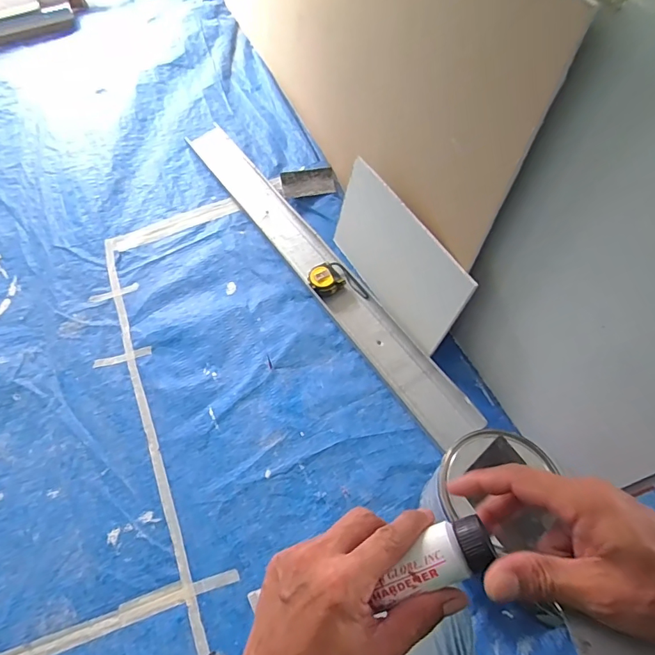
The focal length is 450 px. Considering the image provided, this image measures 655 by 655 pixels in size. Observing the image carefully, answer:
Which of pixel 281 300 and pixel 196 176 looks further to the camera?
pixel 196 176

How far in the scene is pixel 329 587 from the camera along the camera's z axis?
0.256 m

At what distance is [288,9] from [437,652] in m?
1.378

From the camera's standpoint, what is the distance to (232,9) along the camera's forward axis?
1686 mm

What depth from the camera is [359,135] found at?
3.455 feet

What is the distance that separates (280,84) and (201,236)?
0.621 meters

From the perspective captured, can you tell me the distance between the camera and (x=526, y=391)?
0.826m

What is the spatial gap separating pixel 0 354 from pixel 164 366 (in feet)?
1.182

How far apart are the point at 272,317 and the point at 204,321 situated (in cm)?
15.3

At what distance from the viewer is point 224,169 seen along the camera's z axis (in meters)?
1.220

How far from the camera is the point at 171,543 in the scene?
758mm

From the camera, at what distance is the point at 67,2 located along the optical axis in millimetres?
1651

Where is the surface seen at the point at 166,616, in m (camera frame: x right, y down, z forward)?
(-0.252, 0.453, 0.703)

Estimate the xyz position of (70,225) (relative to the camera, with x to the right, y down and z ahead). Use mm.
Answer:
(-660, -262, 1149)

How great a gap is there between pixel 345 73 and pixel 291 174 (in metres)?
0.259

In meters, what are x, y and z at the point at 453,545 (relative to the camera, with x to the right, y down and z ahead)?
(0.080, 0.138, 0.285)

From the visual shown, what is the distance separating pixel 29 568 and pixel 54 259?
686 millimetres

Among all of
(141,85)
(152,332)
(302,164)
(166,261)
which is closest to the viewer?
(152,332)

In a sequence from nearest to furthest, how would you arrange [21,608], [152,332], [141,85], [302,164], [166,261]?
[21,608] → [152,332] → [166,261] → [302,164] → [141,85]

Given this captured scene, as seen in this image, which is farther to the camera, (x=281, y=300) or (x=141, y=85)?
(x=141, y=85)

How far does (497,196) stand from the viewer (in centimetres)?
66.1

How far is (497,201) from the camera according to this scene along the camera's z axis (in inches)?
26.17

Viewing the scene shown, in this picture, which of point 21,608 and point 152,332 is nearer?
point 21,608
